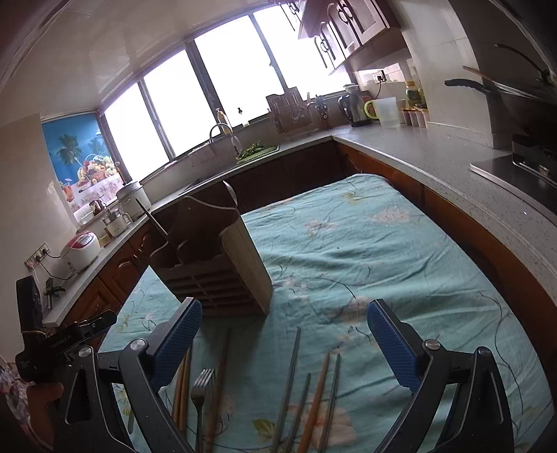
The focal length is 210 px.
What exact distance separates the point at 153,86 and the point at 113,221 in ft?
4.741

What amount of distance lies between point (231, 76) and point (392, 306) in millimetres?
2114

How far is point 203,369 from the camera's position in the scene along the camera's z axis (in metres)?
0.243

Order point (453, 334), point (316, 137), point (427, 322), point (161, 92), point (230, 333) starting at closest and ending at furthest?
1. point (453, 334)
2. point (427, 322)
3. point (230, 333)
4. point (316, 137)
5. point (161, 92)

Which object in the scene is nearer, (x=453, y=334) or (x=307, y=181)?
(x=453, y=334)

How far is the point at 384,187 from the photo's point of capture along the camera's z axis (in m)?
0.479

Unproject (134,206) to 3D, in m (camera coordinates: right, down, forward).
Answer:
(-1.215, -0.268, 1.443)

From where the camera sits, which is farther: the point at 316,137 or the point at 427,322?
the point at 316,137

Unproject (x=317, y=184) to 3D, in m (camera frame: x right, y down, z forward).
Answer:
(0.219, -0.343, 1.318)

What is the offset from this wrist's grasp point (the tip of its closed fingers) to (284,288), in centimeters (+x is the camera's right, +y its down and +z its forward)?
(0.1, 4.0, 19.8)

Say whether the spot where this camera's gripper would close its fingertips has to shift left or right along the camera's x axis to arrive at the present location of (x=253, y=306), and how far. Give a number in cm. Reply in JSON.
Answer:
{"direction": "left", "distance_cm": 4.1}

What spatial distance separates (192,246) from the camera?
26.8cm

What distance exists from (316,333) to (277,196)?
1197 millimetres

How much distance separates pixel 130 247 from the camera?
1.148 m

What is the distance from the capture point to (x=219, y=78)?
150.9 cm

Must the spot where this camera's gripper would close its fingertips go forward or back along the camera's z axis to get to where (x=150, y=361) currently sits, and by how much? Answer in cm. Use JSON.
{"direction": "back", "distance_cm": 6.9}

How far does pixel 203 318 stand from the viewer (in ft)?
1.077

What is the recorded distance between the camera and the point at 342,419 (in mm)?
140

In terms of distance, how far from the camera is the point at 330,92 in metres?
1.581

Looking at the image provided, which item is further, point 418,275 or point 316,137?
point 316,137

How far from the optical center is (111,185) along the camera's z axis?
1.686 m

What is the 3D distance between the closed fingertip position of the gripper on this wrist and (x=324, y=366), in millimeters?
129

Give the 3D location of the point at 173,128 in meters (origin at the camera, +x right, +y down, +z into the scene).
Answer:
(-1.095, -1.107, 1.745)

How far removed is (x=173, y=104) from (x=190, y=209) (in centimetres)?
208.0

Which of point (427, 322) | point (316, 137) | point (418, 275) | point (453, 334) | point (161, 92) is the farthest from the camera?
point (161, 92)

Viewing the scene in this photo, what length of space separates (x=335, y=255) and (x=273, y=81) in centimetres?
188.9

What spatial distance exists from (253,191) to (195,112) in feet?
3.816
